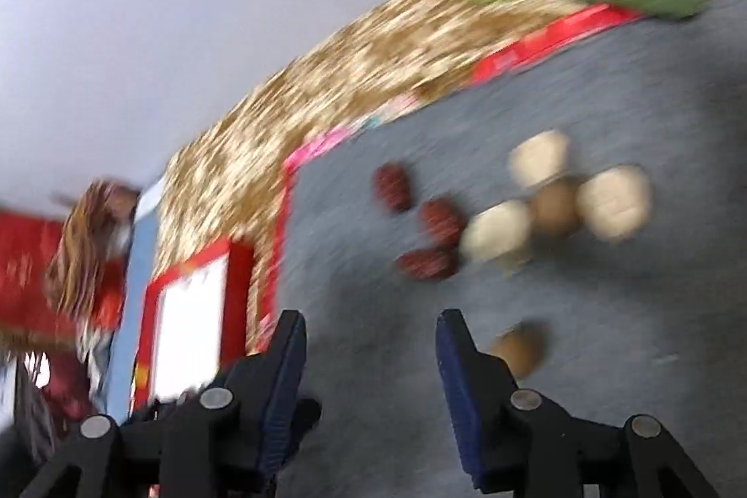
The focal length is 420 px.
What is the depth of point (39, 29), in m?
0.332
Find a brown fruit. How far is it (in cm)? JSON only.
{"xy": [389, 177], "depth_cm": 22.8}
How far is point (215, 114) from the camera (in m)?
0.507
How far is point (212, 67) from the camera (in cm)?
42.0
